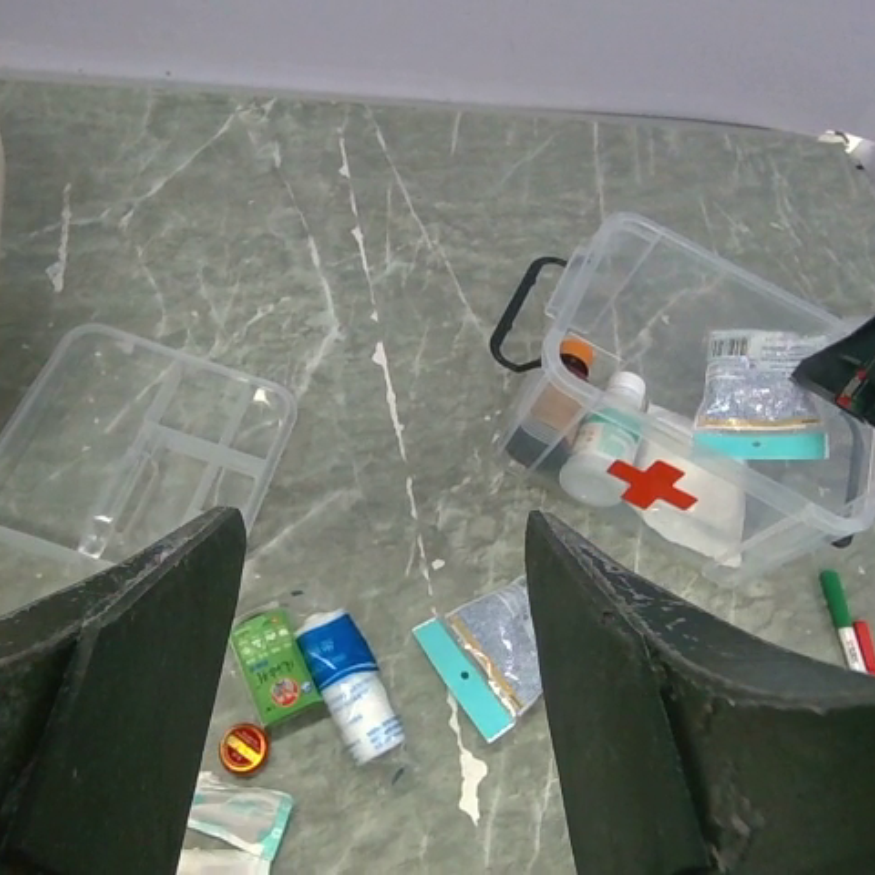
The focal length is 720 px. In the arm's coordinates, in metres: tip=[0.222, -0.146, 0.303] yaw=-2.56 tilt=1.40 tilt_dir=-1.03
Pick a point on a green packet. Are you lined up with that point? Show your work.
Green packet: pixel (265, 648)
Spot straight below the gripper: (290, 733)
Gap right in the image ≈ -0.020 m
Gap up in the image ≈ 0.041 m
Image right, in the arm's axes = (cos(yaw), sin(yaw)) = (cos(-2.56), sin(-2.56)) = (-0.836, -0.549)
Image up, in the arm's axes = (-sin(yaw), cos(yaw)) = (0.549, -0.836)
Move = gap right × image right + gap up × image up = -0.020 × (-0.836, -0.549) + 0.041 × (0.549, -0.836) = (0.039, -0.023) m
Target = tip + move = (0.222, -0.146) + (0.039, -0.023) = (0.261, -0.169) m
Distance to move = √(0.039² + (-0.023)²) = 0.045 m
Lined up (within 0.02 m)? 0.045 ≥ 0.02, so no
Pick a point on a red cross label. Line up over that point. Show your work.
Red cross label: pixel (655, 483)
Spot straight below the gripper: (290, 733)
Gap right in the image ≈ 0.208 m
Gap up in the image ≈ 0.147 m
Image right, in the arm's axes = (cos(yaw), sin(yaw)) = (cos(-2.56), sin(-2.56)) = (-0.836, -0.549)
Image up, in the arm's axes = (-sin(yaw), cos(yaw)) = (0.549, -0.836)
Move = gap right × image right + gap up × image up = 0.208 × (-0.836, -0.549) + 0.147 × (0.549, -0.836) = (-0.093, -0.237) m
Target = tip + move = (0.222, -0.146) + (-0.093, -0.237) = (0.129, -0.383) m
Distance to move = √((-0.093)² + (-0.237)²) = 0.255 m
Lined up before moving (within 0.02 m)? 0.255 ≥ 0.02, so no
